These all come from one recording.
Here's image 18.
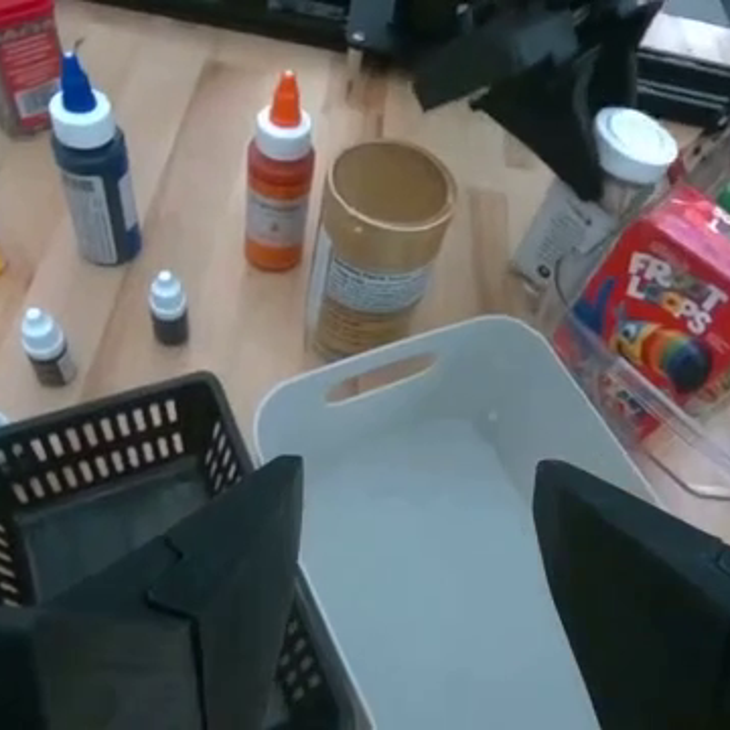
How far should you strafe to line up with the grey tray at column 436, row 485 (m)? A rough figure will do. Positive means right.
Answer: 0.02
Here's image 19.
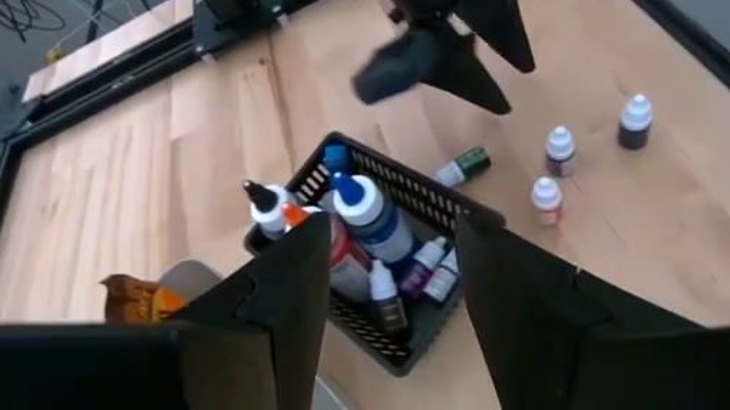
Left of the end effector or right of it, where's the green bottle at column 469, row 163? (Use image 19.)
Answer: right
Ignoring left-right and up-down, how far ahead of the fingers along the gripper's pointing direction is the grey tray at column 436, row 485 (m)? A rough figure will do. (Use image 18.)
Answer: 0.20
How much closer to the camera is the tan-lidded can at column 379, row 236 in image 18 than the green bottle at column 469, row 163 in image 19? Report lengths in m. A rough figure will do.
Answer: 0.07
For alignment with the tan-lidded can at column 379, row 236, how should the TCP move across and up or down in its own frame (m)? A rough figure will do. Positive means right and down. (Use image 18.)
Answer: -0.01, -0.01
